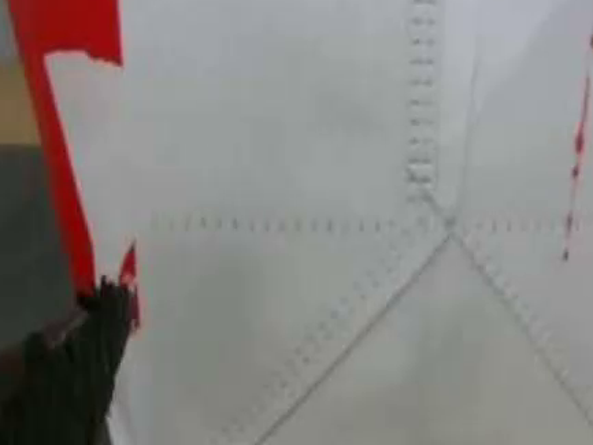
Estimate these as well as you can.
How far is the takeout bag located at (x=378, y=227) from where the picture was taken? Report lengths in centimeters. 21.0 cm
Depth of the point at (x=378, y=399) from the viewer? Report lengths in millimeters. 227 mm
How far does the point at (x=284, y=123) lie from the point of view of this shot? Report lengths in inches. 8.0 in
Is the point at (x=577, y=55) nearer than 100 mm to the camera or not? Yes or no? no
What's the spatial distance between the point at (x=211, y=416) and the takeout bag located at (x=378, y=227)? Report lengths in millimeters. 74 mm
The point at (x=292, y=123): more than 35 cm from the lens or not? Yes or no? no
